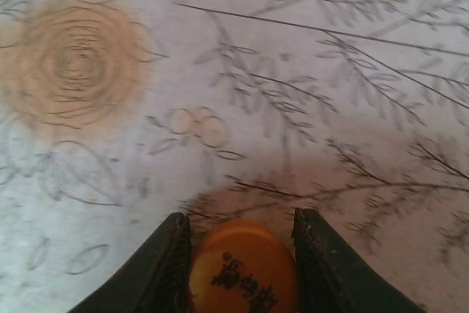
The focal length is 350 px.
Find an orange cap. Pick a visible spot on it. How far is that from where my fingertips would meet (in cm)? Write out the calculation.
Where the fingertips would meet: pixel (242, 228), depth ≈ 9.6 cm
Orange cap: pixel (242, 274), depth ≈ 8.7 cm
Forward = object depth - fingertip depth = 8.7 - 9.6 = -0.9 cm
Right of the fingertips ≈ 0.0 cm
Down from the fingertips ≈ 0.9 cm
Total distance = √(forward² + right² + down²) = √((-0.9)² + 0.0² + 0.9²) = 1.3 cm
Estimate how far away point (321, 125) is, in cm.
10.6
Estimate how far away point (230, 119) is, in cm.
10.5
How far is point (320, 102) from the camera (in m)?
0.108
